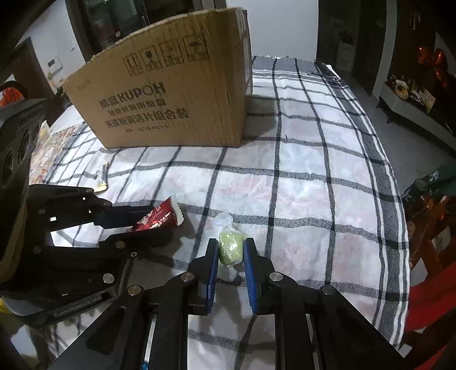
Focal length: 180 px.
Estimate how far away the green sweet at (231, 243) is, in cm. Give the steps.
True size ≈ 2.7 cm
Edge pixels: (231, 229), (231, 265)
Size in pixels = 265 − 229 = 36 px
Distance from the camera = focal length × true size / size in pixels = 180 × 2.7 / 36 = 13.5 cm
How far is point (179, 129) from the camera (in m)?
0.184
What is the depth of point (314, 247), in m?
0.130
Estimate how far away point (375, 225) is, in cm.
12.8
